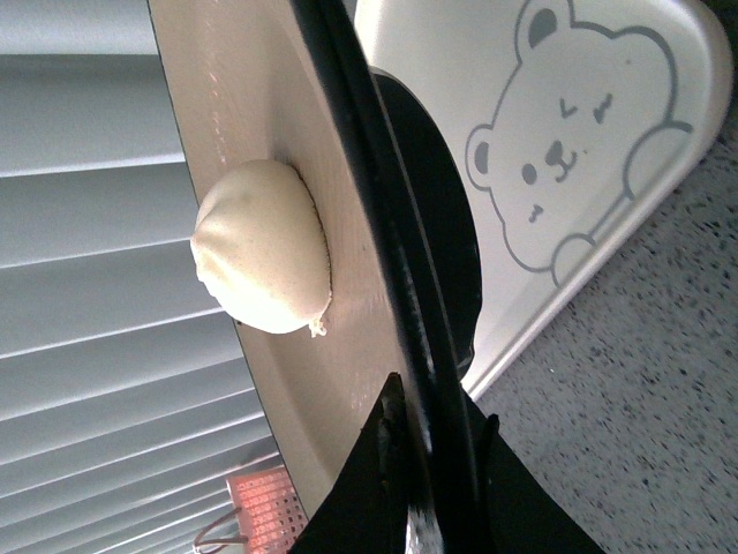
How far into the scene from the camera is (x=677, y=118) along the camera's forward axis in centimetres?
14.3

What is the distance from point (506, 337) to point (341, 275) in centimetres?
13.6

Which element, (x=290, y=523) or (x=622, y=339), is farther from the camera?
(x=290, y=523)

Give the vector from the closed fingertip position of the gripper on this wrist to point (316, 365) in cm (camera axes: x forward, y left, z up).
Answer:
(9.2, 3.0, -1.2)

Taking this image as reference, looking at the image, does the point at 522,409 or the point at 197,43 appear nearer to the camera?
the point at 197,43

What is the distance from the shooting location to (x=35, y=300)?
0.554 meters

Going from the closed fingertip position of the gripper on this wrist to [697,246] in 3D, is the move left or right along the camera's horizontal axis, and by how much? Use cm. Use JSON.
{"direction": "right", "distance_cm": 10.0}

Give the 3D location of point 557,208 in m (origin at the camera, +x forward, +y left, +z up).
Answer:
(0.198, -0.081, 0.032)

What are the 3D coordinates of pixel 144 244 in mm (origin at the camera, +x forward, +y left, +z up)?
(515, 254, 43)

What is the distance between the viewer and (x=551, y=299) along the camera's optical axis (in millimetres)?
209

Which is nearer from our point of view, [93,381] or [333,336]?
[333,336]

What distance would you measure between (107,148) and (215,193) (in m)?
0.340

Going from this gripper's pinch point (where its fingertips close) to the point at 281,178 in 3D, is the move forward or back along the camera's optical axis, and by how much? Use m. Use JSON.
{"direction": "forward", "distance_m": 0.050}

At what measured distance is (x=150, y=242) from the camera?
51.8 centimetres

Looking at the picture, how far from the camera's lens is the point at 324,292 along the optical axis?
0.511 feet

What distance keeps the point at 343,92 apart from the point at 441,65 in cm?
22.6

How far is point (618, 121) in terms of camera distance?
0.163 meters

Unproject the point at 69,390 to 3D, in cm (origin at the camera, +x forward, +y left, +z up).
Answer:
(66.3, 43.7, -15.7)

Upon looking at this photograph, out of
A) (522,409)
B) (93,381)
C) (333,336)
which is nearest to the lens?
(333,336)

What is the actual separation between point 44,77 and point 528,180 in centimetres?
41.2

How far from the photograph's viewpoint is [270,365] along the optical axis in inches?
9.59

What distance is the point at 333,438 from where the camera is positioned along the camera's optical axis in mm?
189

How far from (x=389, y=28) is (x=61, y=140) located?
306mm

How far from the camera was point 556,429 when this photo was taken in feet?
0.757

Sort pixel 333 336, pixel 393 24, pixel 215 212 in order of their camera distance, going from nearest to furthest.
1. pixel 215 212
2. pixel 333 336
3. pixel 393 24

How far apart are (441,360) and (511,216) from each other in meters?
0.181

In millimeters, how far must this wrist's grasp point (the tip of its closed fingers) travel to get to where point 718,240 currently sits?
116
